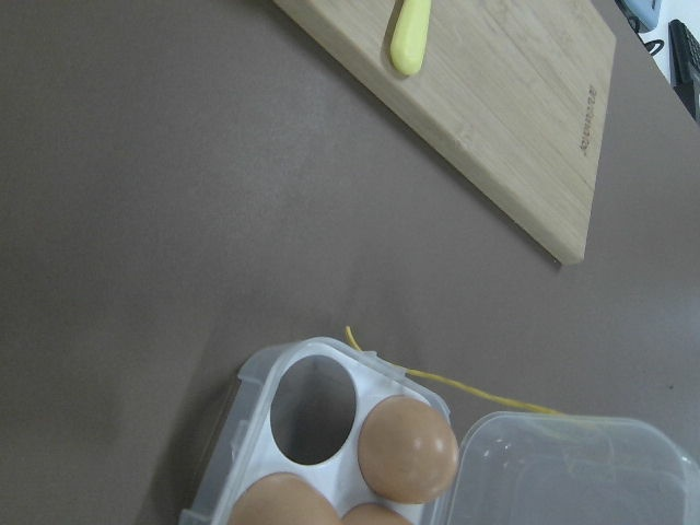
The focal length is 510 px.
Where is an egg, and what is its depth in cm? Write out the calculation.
Pixel: (407, 447)
Endpoints: (407, 397), (407, 502)
Apparent size = 502 - 397 = 105 px
Actual size: about 4.2 cm
Depth = focal length * actual size / apparent size = 510 * 4.2 / 105 = 20.4 cm
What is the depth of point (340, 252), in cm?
26.3
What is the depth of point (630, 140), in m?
0.497
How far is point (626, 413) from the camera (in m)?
0.420
